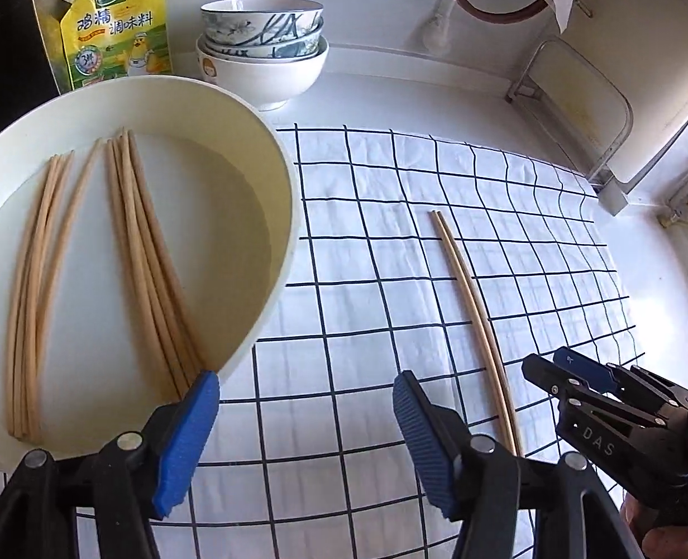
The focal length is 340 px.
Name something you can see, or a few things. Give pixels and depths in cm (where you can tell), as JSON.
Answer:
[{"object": "yellow seasoning pouch", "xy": [115, 26], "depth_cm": 23.4}, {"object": "white basin", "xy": [274, 227]}]

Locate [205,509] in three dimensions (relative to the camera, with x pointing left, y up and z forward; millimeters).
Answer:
(77, -135, 155)

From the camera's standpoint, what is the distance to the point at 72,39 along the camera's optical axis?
21.2cm

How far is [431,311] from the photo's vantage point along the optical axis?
0.253 m

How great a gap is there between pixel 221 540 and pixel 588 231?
509mm

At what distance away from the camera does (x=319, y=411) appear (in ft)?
0.660

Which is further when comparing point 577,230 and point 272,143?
point 577,230

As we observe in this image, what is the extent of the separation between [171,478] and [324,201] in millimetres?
245

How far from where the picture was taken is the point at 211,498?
6.27 inches

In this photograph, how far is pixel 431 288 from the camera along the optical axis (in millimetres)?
264

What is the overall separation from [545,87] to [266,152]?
502 millimetres

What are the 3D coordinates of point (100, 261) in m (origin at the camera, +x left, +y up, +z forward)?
(0.161, 0.013, 0.186)

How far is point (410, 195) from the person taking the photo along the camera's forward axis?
30.9 centimetres

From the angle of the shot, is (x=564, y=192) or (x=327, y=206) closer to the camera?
(x=327, y=206)

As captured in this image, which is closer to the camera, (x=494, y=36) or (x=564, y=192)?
(x=564, y=192)

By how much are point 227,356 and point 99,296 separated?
95 mm

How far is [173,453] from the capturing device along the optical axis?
6.9cm

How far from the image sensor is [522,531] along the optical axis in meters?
0.183
